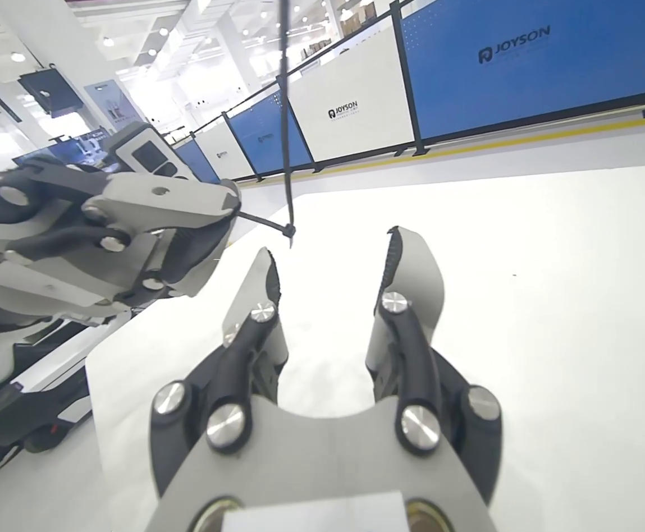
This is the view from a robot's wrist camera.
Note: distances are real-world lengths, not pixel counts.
If I drew a straight line from pixel (616, 142) to pixel (124, 60), how long would it be? Roughly is fine.
=> 7.3 meters
Which would the camera see as farther away: pixel (401, 173) or pixel (43, 47)?
=> pixel (43, 47)
Is pixel (153, 264) nearer to the camera than pixel (124, 60), or the other way round?
=> pixel (153, 264)
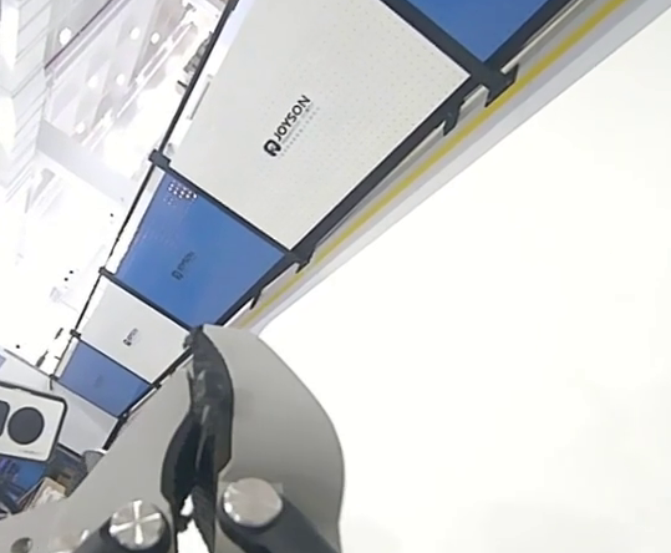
If I drew a straight line from pixel (162, 96) to pixel (387, 373), how long would it be? Roughly is fine.
=> 7.0 meters
Which would the camera see as farther away: pixel (354, 66) or pixel (387, 373)?
=> pixel (354, 66)
Is pixel (96, 401) nearer to the camera than pixel (30, 152), or the other way round?
=> pixel (96, 401)
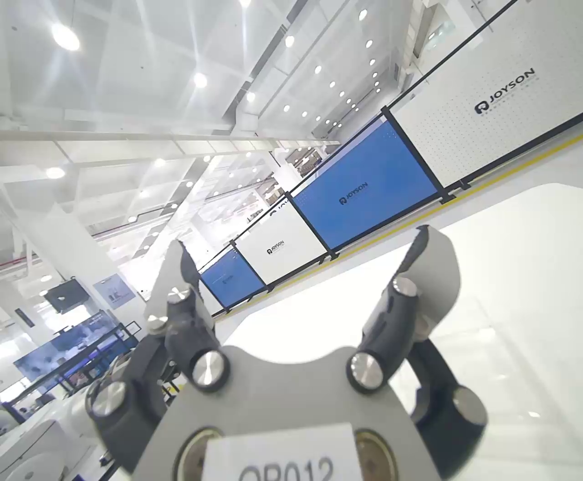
If I drew a straight line from pixel (86, 176) to pixel (519, 422), how long would it be? Roughly is fine.
=> 7.1 meters
Which would the camera see as farther away: pixel (358, 297) or pixel (455, 245)?
=> pixel (358, 297)
Is pixel (139, 62) nearer to the camera than pixel (181, 211), or the other way round?
=> pixel (139, 62)
